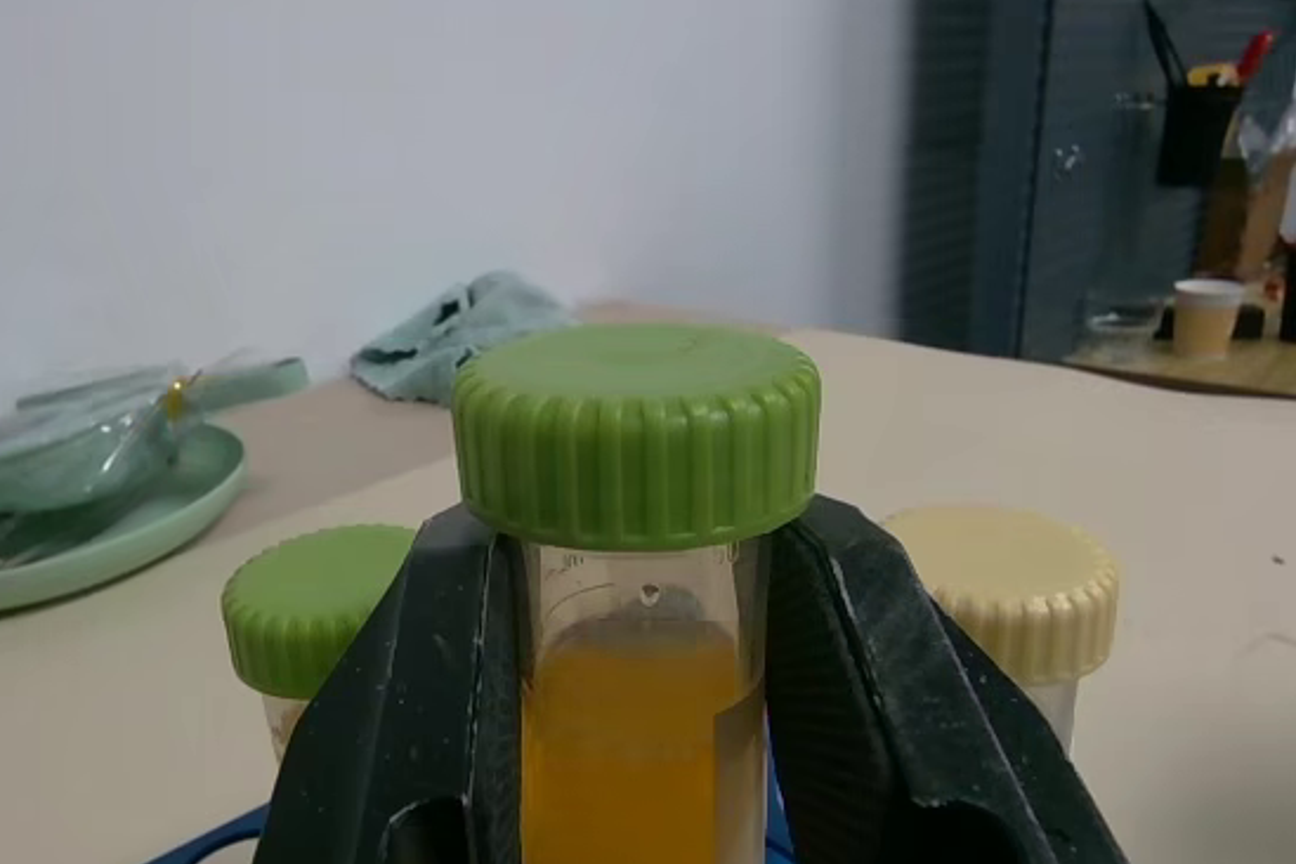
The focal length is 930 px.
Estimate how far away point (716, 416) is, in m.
0.07
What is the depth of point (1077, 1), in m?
1.02
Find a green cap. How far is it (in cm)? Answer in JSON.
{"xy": [605, 437], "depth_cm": 6.8}
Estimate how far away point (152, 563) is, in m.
0.41
